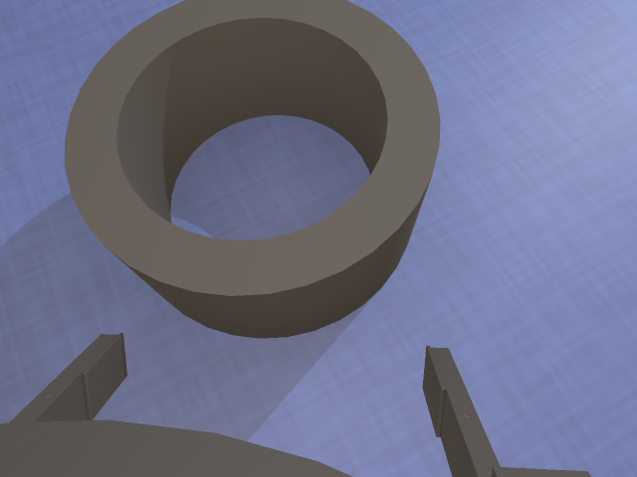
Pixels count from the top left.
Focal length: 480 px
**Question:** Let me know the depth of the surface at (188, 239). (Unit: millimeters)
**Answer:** 121 mm

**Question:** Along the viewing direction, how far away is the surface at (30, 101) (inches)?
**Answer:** 7.9 in

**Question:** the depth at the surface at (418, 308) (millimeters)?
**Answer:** 161 mm

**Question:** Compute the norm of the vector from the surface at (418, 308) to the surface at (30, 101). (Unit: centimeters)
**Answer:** 17.8 cm

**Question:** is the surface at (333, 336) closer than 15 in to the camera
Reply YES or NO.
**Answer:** YES

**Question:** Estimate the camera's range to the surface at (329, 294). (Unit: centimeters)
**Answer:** 12.9 cm

